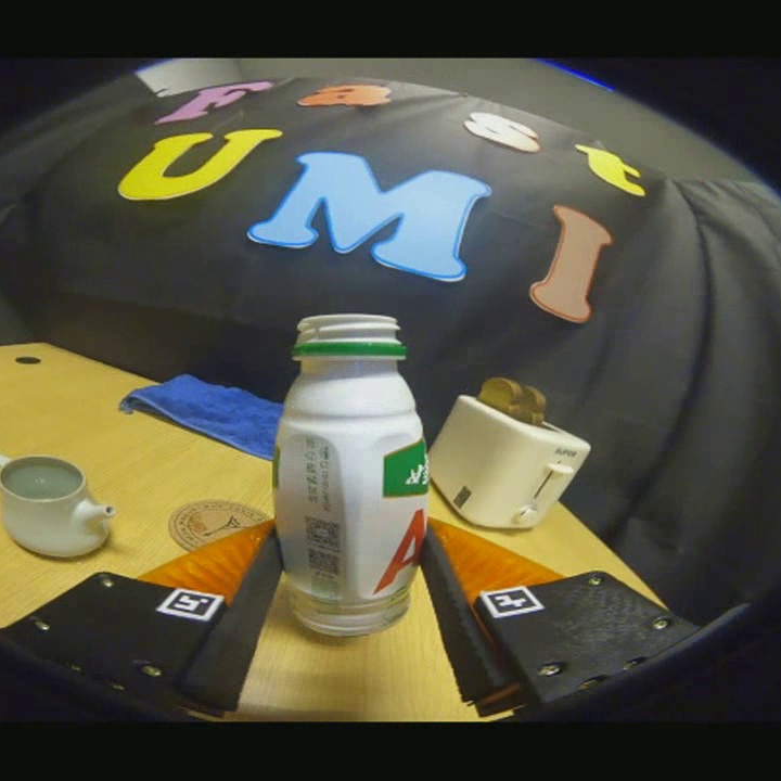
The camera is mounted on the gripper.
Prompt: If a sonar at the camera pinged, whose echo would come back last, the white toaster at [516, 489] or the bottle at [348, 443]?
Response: the white toaster

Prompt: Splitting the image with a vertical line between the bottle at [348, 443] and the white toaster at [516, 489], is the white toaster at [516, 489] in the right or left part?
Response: right

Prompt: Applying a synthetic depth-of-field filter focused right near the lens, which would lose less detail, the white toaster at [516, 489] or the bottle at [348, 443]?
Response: the bottle

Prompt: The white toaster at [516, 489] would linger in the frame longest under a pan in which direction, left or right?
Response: right

